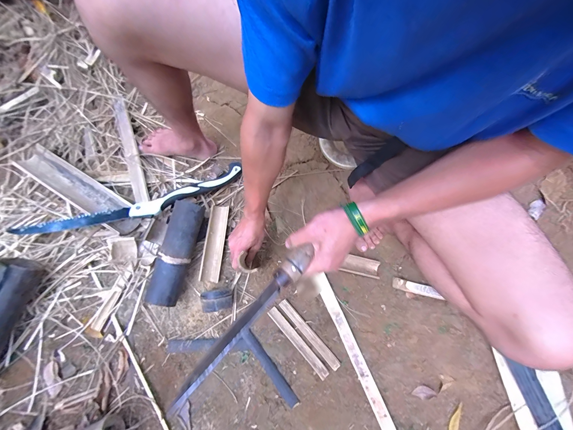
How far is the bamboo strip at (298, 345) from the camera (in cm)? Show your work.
Opposite edges: (270, 309), (327, 377)
Real size ≈ 24.0 cm
Apparent size = sqrt((327 - 270)^2 + (377 - 309)^2) = 89 px
Focal length ≈ 250 px
Depth = focal length * real size / apparent size = 250 * 24.0 / 89 = 67.4 cm
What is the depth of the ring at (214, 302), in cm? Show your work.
Opposite edges: (200, 300), (232, 300)
Real size ≈ 8.5 cm
Apparent size = 232 - 200 = 32 px
Depth = focal length * real size / apparent size = 250 * 8.5 / 32 = 66.4 cm
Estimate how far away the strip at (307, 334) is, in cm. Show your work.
Opposite edges: (281, 302), (338, 368)
Real size ≈ 24.1 cm
Apparent size = sqrt((338 - 281)^2 + (368 - 302)^2) = 87 px
Depth = focal length * real size / apparent size = 250 * 24.1 / 87 = 69.3 cm
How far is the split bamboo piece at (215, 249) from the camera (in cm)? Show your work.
Opposite edges: (220, 206), (208, 282)
Real size ≈ 22.3 cm
Apparent size = sqrt((220 - 208)^2 + (282 - 206)^2) = 77 px
Depth = focal length * real size / apparent size = 250 * 22.3 / 77 = 72.4 cm
